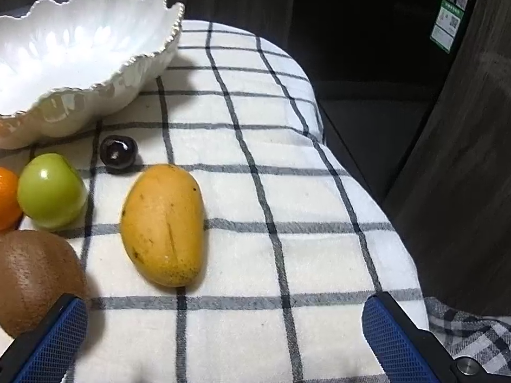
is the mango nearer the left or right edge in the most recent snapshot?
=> left
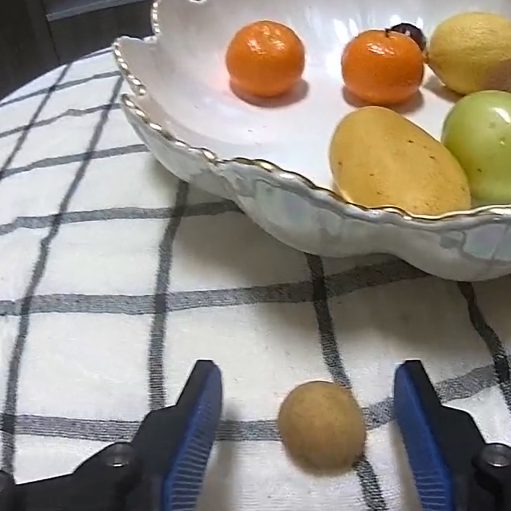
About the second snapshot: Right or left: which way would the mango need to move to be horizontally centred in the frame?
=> left
